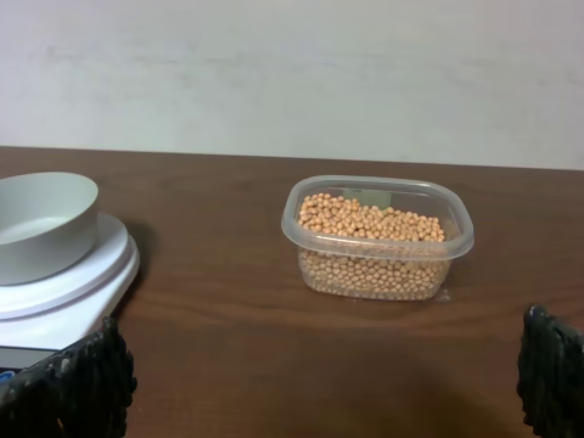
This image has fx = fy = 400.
The forward offset of the bowl near (x=15, y=226) from the gripper's fingertips along the gripper's pointing direction is 25 cm.
The distance from the camera to the scale near (x=0, y=326) is 29 cm.
The side-to-side move that centers the gripper on the bowl near (x=15, y=226) is 28 cm left.
The TCP must translate sideways to align with the scale near (x=0, y=326), by 23 cm left.
